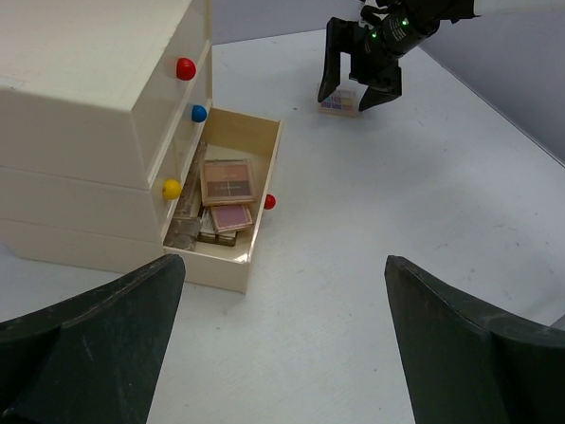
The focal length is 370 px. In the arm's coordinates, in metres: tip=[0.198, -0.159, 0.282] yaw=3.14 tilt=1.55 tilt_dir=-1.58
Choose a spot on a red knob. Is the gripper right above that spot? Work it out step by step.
Red knob: pixel (185, 67)
Going straight down, the gripper lands at: (241, 406)
Offset right in the image ≈ -0.084 m
Offset up in the image ≈ 0.227 m
Image right, in the arm's axes = (cos(yaw), sin(yaw)) = (cos(3.14), sin(3.14)) = (-1.000, 0.002)
Image up, in the arm's axes = (-sin(yaw), cos(yaw)) = (-0.002, -1.000)
Move = offset right · image right + offset up · image up = -0.084 · (-1.000, 0.002) + 0.227 · (-0.002, -1.000) = (0.084, -0.227) m
Goal = tip + move = (0.198, -0.159) + (0.084, -0.227) = (0.282, -0.386) m
Length of the move = √(0.084² + (-0.227)²) = 0.242 m
Lined up (within 0.02 m)? 0.242 ≥ 0.02, so no
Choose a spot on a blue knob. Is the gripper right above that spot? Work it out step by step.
Blue knob: pixel (198, 113)
Going straight down, the gripper lands at: (241, 406)
Offset right in the image ≈ -0.081 m
Offset up in the image ≈ 0.267 m
Image right, in the arm's axes = (cos(yaw), sin(yaw)) = (cos(3.14), sin(3.14)) = (-1.000, 0.002)
Image up, in the arm's axes = (-sin(yaw), cos(yaw)) = (-0.002, -1.000)
Move = offset right · image right + offset up · image up = -0.081 · (-1.000, 0.002) + 0.267 · (-0.002, -1.000) = (0.080, -0.267) m
Goal = tip + move = (0.198, -0.159) + (0.080, -0.267) = (0.278, -0.426) m
Length of the move = √(0.080² + (-0.267)²) = 0.279 m
Lined up (within 0.02 m)? 0.279 ≥ 0.02, so no
